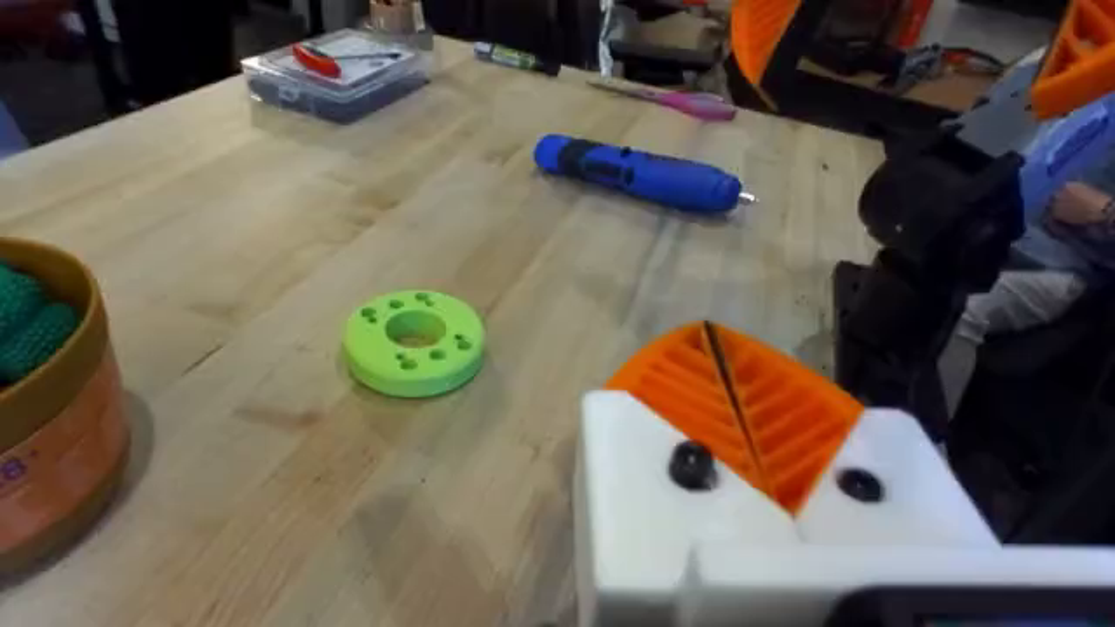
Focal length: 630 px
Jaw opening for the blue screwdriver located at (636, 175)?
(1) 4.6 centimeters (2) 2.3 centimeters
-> (1)
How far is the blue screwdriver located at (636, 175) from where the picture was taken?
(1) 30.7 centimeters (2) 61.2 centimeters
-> (2)
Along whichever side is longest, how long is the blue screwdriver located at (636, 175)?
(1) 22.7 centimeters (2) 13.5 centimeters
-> (1)
